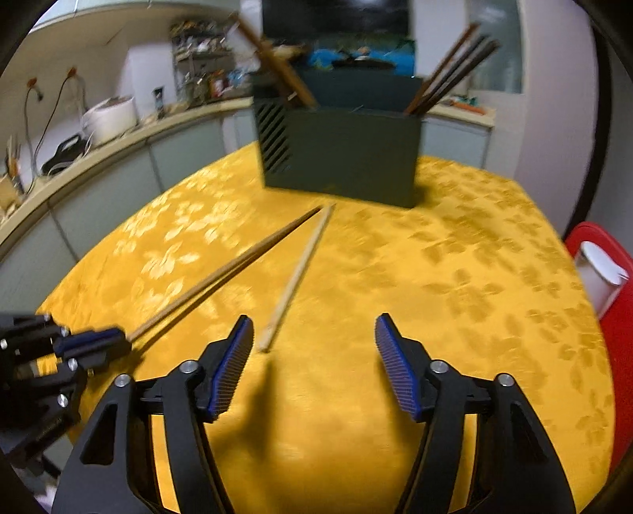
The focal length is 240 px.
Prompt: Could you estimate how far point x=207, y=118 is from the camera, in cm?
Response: 90.0 centimeters

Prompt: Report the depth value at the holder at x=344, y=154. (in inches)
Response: 10.2 inches

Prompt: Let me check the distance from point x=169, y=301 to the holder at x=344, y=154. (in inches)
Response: 9.3 inches

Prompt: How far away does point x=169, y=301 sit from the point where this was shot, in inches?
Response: 7.1 inches

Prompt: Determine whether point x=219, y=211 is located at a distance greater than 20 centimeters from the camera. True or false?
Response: true

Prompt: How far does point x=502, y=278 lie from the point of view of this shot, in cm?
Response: 18.1 centimeters

